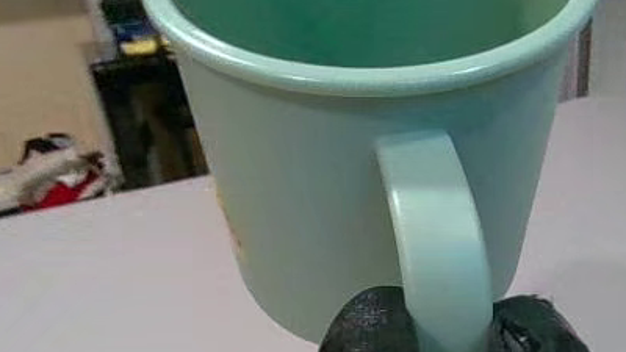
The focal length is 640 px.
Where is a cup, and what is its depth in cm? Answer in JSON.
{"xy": [370, 39], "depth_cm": 15.8}
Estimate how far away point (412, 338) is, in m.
0.082
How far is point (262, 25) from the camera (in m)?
0.145
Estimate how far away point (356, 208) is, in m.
0.105
